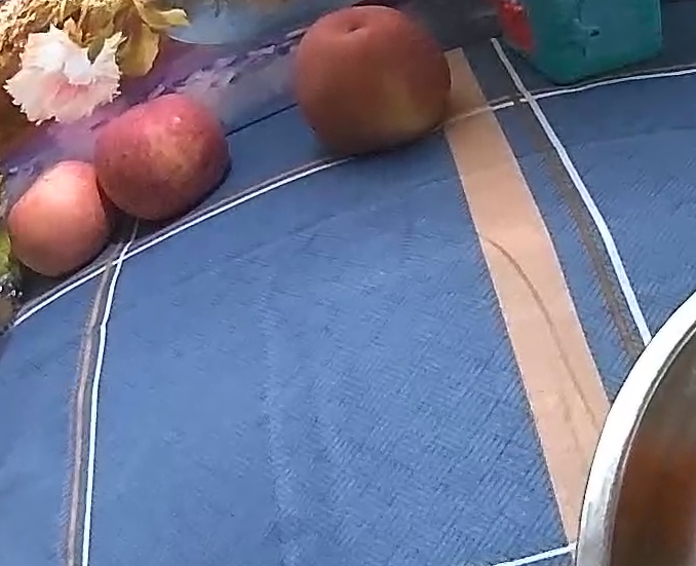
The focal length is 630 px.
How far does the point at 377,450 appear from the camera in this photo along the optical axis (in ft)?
0.668

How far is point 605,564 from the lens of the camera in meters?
0.126

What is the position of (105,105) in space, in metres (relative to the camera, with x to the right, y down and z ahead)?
(-0.158, -0.125, 0.384)

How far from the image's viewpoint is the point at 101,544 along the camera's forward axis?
22.9 cm

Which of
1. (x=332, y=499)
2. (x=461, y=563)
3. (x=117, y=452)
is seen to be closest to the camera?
(x=461, y=563)

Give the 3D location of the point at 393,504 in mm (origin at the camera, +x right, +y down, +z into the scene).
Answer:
(14, 69, 189)

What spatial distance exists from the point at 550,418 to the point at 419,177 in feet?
0.457

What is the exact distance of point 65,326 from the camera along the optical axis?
1.107 feet

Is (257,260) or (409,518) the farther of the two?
(257,260)

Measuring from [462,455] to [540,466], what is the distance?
0.083 feet

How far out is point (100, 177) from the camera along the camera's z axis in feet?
1.150

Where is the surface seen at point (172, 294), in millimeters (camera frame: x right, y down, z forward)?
(-86, 2, 306)

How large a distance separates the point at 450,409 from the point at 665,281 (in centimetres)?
8.8

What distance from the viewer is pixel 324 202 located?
0.988 ft

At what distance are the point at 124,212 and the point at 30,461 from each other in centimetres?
15.3

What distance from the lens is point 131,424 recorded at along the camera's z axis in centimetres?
26.2

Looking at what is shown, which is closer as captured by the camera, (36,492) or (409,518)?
(409,518)

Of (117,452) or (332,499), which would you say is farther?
(117,452)

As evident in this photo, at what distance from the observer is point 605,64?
0.297 metres

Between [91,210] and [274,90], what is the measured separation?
0.426 feet

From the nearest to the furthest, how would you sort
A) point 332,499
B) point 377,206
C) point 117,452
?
point 332,499 < point 117,452 < point 377,206

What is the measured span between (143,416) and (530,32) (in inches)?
10.22

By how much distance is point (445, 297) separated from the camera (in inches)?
9.14
